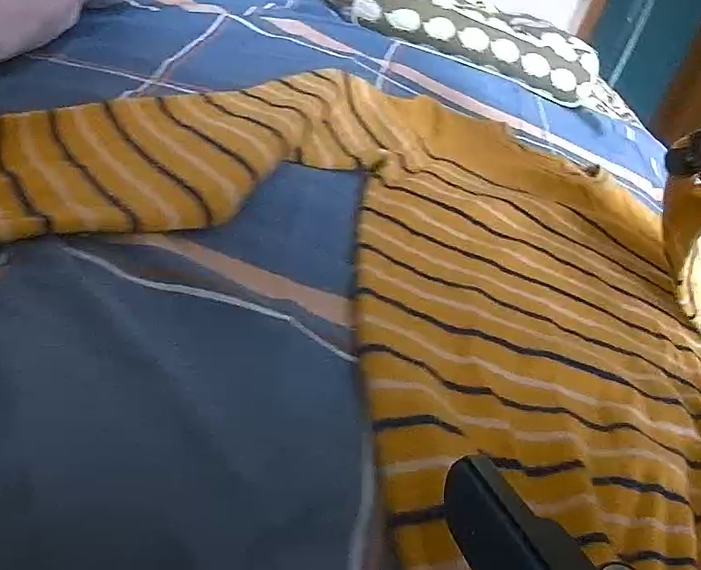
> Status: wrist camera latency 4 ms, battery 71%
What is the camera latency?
4 ms
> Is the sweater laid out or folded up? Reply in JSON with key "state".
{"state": "laid out"}
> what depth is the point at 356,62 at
approximately 57.8 cm
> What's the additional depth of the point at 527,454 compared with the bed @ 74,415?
approximately 7.4 cm
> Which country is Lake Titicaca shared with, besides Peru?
Bolivia
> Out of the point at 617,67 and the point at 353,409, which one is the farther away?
the point at 617,67
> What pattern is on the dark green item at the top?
Rows of white dots
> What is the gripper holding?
The gripper doesn't appear to be holding anything.
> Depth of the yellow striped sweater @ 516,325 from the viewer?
approximately 32.6 cm
